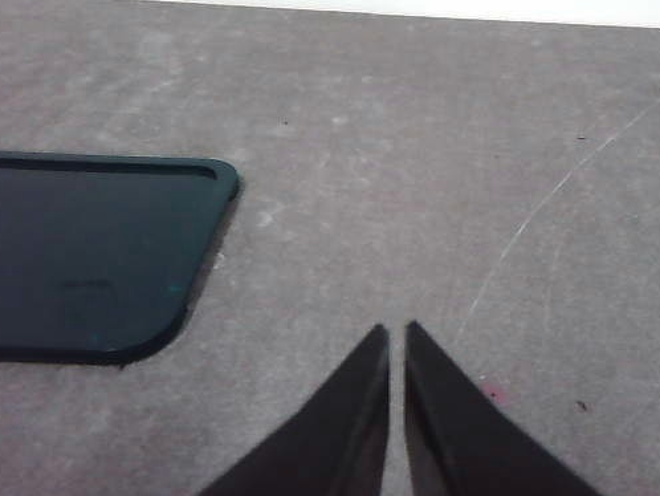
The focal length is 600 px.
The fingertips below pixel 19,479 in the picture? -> no
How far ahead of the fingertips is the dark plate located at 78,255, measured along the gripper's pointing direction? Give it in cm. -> 18
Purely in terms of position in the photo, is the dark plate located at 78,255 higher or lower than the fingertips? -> higher
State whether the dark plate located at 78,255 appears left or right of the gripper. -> left
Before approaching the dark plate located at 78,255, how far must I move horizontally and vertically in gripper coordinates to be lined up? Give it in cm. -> left 16 and down 7
